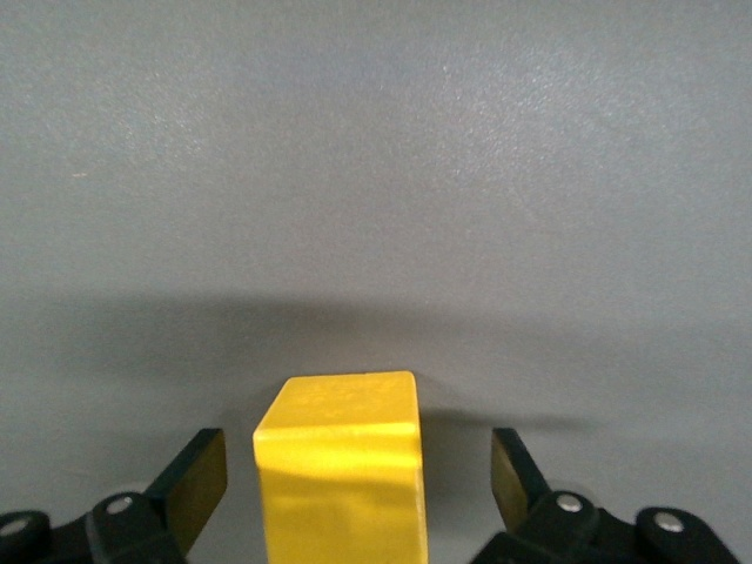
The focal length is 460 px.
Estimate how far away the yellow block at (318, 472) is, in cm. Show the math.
Physical size ~ 4.7 cm
Edges: (259, 476), (421, 466)
Size in the image = sqrt((421 - 259)**2 + (476 - 466)**2) = 162 px
Depth = focal length * physical size / size in the image = 460 * 4.7 / 162 = 13.3 cm
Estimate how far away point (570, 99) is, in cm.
16.6
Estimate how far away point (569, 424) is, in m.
0.18
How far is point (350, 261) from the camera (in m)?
0.17
